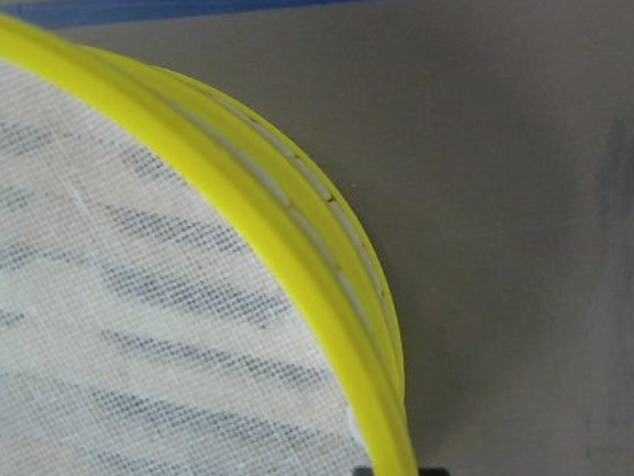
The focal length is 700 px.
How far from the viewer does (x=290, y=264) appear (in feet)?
0.403

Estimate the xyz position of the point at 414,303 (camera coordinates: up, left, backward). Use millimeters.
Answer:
(-23, -35, -247)

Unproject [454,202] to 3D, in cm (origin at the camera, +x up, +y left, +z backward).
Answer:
(1.2, -4.8, -24.2)

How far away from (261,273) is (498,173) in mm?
118

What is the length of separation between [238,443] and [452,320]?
109 millimetres

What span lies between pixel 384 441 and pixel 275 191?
0.165 feet

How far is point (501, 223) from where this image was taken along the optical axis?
24.1cm

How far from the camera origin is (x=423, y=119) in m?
0.241

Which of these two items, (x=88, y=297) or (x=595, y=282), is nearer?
(x=88, y=297)

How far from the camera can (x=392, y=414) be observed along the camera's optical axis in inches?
4.94

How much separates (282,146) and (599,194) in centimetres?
11.0

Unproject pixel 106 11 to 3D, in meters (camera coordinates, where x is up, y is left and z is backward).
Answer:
(0.080, 0.074, -0.251)

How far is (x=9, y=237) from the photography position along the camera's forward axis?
164 millimetres

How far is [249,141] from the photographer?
0.507ft

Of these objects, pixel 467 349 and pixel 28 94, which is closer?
pixel 28 94

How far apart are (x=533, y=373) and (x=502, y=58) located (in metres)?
0.110

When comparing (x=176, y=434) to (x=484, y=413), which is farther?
(x=484, y=413)

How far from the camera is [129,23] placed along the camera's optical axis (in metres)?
0.250

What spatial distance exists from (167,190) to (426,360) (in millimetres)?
130

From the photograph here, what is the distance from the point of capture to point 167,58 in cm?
25.0

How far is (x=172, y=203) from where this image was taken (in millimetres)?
154
